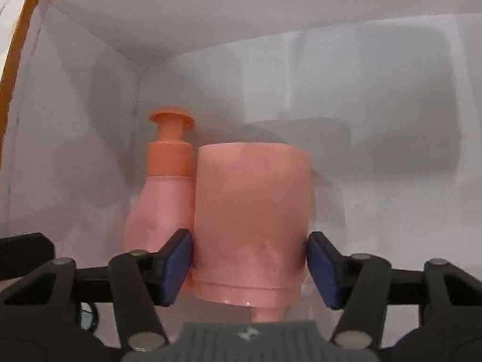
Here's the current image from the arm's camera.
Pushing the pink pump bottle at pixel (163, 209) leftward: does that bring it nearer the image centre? No
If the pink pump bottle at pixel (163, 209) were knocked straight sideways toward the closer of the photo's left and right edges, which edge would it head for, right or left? Left
